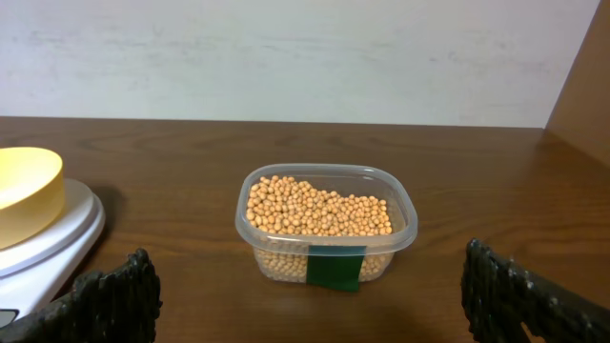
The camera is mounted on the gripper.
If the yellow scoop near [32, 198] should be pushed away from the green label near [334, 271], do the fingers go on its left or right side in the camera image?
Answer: right
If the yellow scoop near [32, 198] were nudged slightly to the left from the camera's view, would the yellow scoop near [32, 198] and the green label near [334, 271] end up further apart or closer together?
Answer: further apart
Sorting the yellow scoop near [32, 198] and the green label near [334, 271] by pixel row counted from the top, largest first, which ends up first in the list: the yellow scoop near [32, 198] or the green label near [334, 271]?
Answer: the green label
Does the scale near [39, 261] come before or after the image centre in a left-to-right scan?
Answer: before
